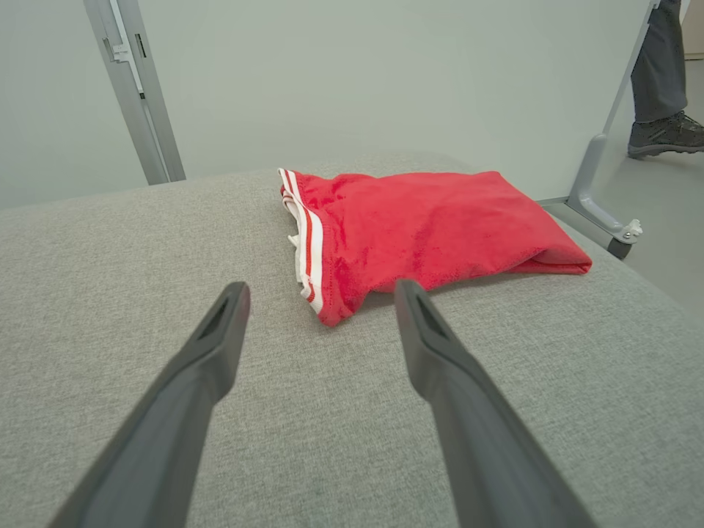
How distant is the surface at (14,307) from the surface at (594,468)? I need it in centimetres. Best guess: 35.5 centimeters.
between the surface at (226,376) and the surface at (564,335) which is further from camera It's the surface at (564,335).
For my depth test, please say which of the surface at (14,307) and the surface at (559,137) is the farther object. The surface at (559,137), by depth.
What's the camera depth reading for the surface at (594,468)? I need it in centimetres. The depth is 17.5 centimeters.
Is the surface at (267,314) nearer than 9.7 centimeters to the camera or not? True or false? false
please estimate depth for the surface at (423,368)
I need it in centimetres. Roughly 8.6 centimeters.
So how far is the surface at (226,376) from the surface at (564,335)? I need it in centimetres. roughly 22.2 centimeters
